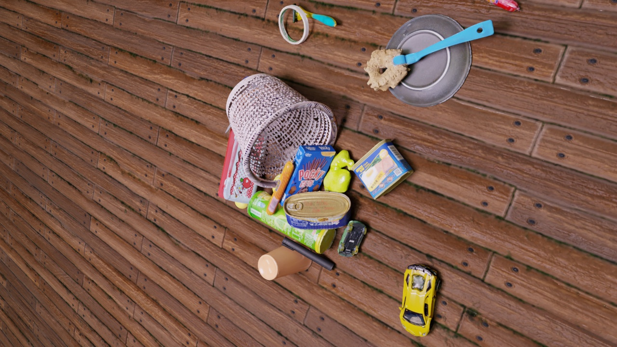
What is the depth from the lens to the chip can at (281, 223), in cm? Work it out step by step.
Opposite edges: (249, 200), (331, 244)
True span across the view: about 22.0 cm
Apparent span = sqrt((331 - 249)^2 + (244 - 200)^2) = 93 px
Focal length: about 440 px
Depth = focal length * true span / apparent span = 440 * 22.0 / 93 = 104.1 cm
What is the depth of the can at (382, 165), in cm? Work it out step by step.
Opposite edges: (362, 183), (401, 154)
True span across the view: about 10.0 cm
Apparent span = sqrt((401 - 362)^2 + (183 - 154)^2) = 49 px
Depth = focal length * true span / apparent span = 440 * 10.0 / 49 = 89.8 cm
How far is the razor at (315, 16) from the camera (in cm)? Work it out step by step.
Opposite edges: (292, 16), (336, 21)
True span across the view: about 9.9 cm
Apparent span = sqrt((336 - 292)^2 + (21 - 16)^2) = 44 px
Depth = focal length * true span / apparent span = 440 * 9.9 / 44 = 99.0 cm
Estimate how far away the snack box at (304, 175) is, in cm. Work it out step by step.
Opposite edges: (308, 145), (283, 205)
True span across the view: about 14.6 cm
Apparent span = sqrt((308 - 283)^2 + (205 - 145)^2) = 65 px
Depth = focal length * true span / apparent span = 440 * 14.6 / 65 = 98.8 cm
